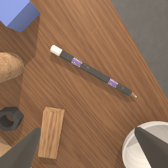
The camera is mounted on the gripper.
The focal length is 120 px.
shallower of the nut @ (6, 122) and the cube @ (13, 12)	The cube
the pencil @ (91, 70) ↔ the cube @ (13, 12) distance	0.113 m
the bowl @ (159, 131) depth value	0.210 m
